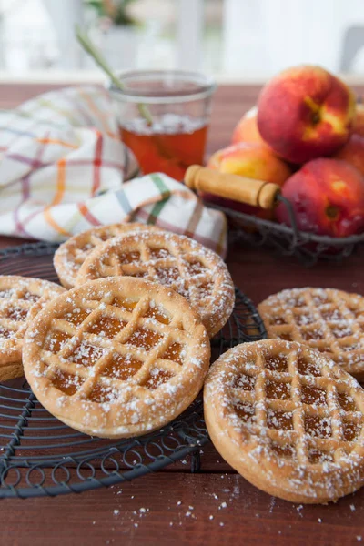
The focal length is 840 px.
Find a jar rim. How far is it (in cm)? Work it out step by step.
Location: (165, 94)
Edges: (106, 87), (216, 85)
Size in pixels = sqrt((216 - 106)^2 + (87 - 85)^2) = 110 px
True size: about 8.6 cm
Depth = focal length * true size / size in pixels = 840 * 8.6 / 110 = 65.7 cm
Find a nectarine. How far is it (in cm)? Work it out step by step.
Location: (305, 113)
Edges: (258, 129), (353, 96)
Size in pixels = sqrt((353 - 258)^2 + (129 - 96)^2) = 101 px
True size: about 7.0 cm
Depth = focal length * true size / size in pixels = 840 * 7.0 / 101 = 58.2 cm
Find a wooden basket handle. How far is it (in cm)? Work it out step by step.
Location: (232, 187)
Edges: (185, 175), (276, 197)
Size in pixels = sqrt((276 - 185)^2 + (197 - 175)^2) = 94 px
True size: about 6.3 cm
Depth = focal length * true size / size in pixels = 840 * 6.3 / 94 = 56.3 cm
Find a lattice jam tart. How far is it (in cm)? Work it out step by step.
Location: (116, 356)
Edges: (24, 365), (209, 348)
Size in pixels = sqrt((209 - 24)^2 + (365 - 348)^2) = 186 px
True size: about 10.2 cm
Depth = focal length * true size / size in pixels = 840 * 10.2 / 186 = 46.1 cm
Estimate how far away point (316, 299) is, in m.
0.557
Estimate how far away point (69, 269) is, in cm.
52.2
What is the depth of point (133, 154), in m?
0.667
